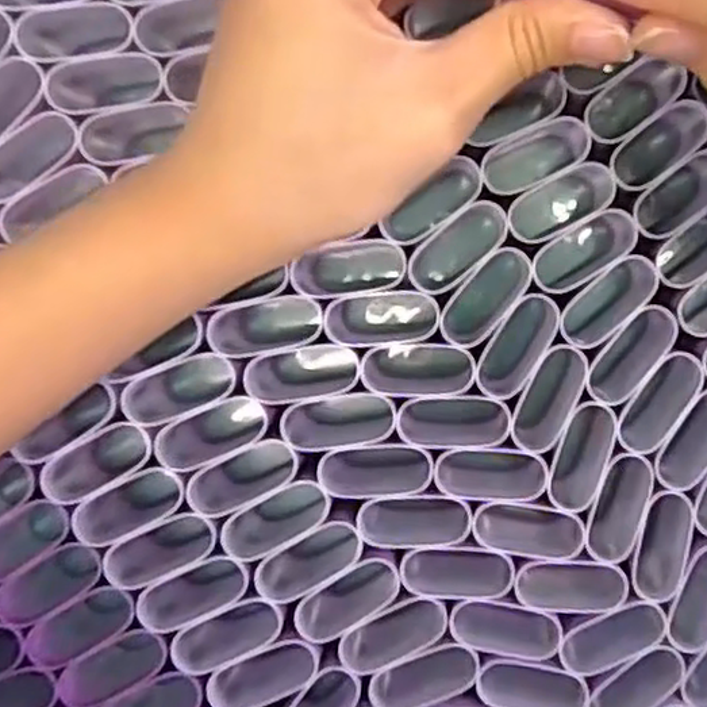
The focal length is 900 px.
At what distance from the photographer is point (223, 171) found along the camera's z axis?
0.217 meters

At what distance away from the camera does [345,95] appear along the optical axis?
0.204 metres

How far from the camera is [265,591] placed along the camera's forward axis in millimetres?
287

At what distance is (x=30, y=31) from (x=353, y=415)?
157mm

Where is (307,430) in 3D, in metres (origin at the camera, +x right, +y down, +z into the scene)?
(-0.014, 0.026, 0.316)

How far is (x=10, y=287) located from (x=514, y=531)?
0.202 m

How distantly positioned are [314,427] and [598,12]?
0.561 ft

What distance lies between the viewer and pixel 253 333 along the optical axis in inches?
12.60

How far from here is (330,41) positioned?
19.6cm

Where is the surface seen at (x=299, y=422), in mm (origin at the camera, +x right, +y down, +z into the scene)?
(-17, 23, 316)

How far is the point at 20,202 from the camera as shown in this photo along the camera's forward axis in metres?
0.282

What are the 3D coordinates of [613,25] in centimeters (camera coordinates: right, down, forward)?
(6.1, -7.8, 20.2)

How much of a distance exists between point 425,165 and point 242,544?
14.2 centimetres

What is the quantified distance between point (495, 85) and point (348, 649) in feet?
0.584

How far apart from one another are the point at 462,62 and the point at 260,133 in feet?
0.164

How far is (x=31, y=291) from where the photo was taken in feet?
0.761

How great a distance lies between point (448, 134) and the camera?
21.1cm

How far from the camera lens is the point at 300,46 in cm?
19.7
